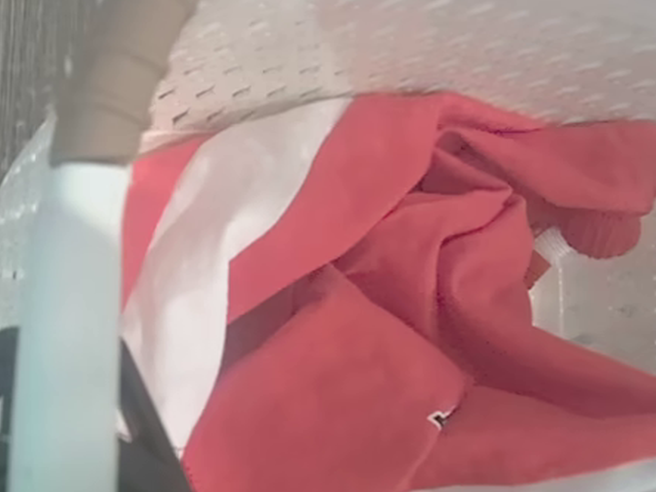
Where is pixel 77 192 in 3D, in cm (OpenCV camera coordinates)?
(-2.8, -0.6, 7.9)

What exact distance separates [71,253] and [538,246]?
24.4cm

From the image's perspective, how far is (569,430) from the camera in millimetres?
212

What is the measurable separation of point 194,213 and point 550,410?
10.8 cm

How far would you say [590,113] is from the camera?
271 millimetres

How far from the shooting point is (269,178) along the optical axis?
208 mm

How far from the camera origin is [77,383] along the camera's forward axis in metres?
0.072

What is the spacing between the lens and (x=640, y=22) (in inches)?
8.19

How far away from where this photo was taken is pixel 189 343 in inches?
7.41

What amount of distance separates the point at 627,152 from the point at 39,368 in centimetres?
24.5

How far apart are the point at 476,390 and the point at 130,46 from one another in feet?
0.548

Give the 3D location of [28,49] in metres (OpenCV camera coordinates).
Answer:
(-0.096, -0.066, 0.226)

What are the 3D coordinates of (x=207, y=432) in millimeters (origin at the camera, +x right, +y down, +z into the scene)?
(-32, 51, 198)

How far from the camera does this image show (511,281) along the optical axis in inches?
9.87

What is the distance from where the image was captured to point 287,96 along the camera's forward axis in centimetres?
21.3

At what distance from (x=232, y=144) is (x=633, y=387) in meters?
0.121

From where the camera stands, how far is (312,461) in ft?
0.649

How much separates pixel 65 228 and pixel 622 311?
276 mm
